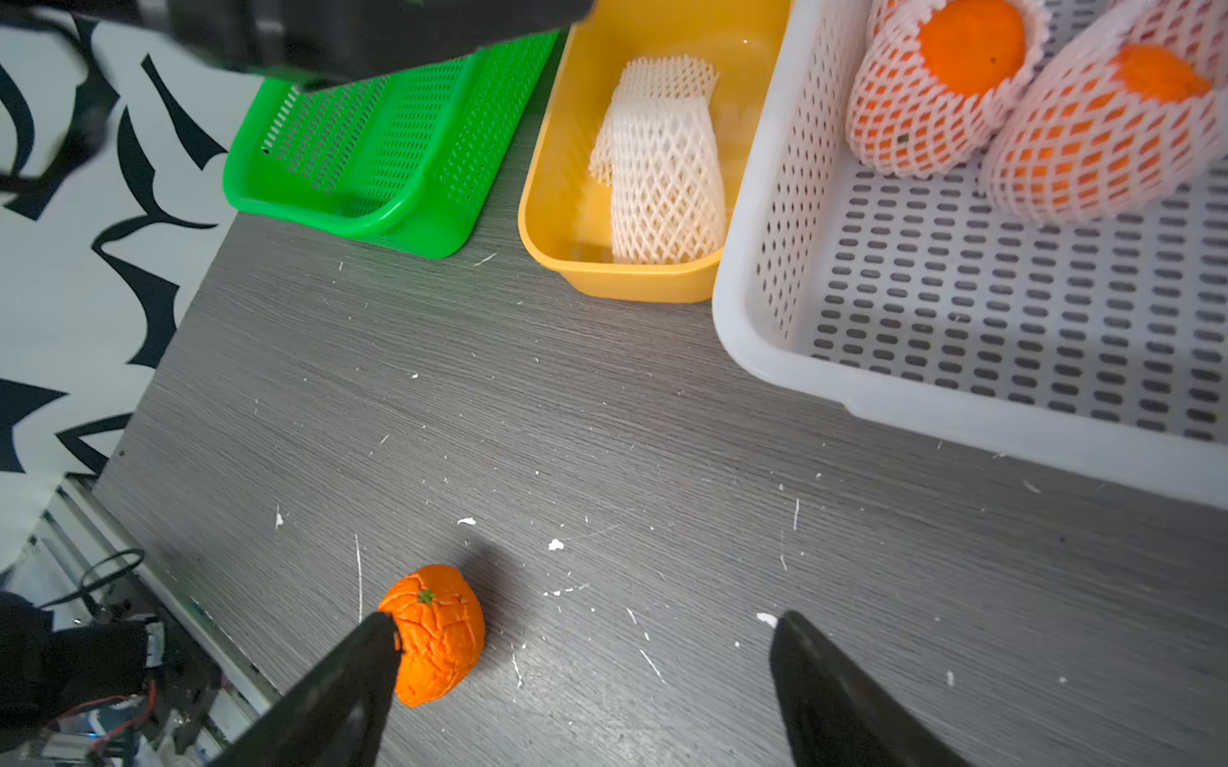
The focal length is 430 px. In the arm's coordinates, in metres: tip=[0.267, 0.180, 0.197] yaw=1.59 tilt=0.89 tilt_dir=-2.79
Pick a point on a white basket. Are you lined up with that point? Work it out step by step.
White basket: at (897, 302)
Going straight down, the gripper lands at: (709, 588)
Error right in the image ≈ 0.123 m
Error up in the image ≈ 0.150 m
Image right, in the arm's axes = (cos(yaw), sin(yaw)) = (cos(1.59), sin(1.59)) = (-0.019, 1.000)
Image up, in the arm's axes = (-sin(yaw), cos(yaw)) = (-1.000, -0.019)
Move = error right × image right + error up × image up = 0.123 × (-0.019, 1.000) + 0.150 × (-1.000, -0.019) = (-0.152, 0.120) m
New position = tip + move = (0.267, 0.180) + (-0.152, 0.120) = (0.115, 0.300) m
Length of the move = √((-0.152)² + 0.120²) = 0.194 m
Lined up (within 0.02 m)? 0.194 ≥ 0.02, so no
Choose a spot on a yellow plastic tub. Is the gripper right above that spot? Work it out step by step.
Yellow plastic tub: at (731, 33)
Going straight down, the gripper lands at: (709, 588)
Error right in the image ≈ 0.054 m
Error up in the image ≈ 0.382 m
Image right, in the arm's axes = (cos(yaw), sin(yaw)) = (cos(1.59), sin(1.59)) = (-0.019, 1.000)
Image up, in the arm's axes = (-sin(yaw), cos(yaw)) = (-1.000, -0.019)
Move = error right × image right + error up × image up = 0.054 × (-0.019, 1.000) + 0.382 × (-1.000, -0.019) = (-0.383, 0.047) m
New position = tip + move = (0.267, 0.180) + (-0.383, 0.047) = (-0.116, 0.227) m
Length of the move = √((-0.383)² + 0.047²) = 0.386 m
Lined up (within 0.02 m)? 0.386 ≥ 0.02, so no
